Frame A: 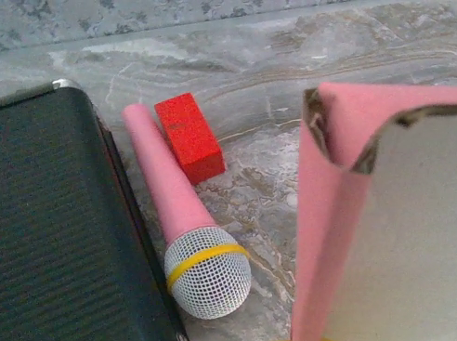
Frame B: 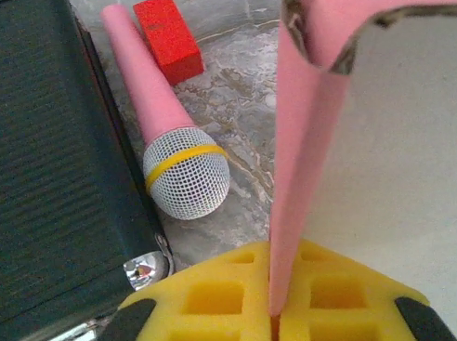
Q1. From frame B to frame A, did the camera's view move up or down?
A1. up

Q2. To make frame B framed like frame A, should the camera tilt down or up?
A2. up

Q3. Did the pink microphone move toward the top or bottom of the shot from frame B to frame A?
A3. bottom

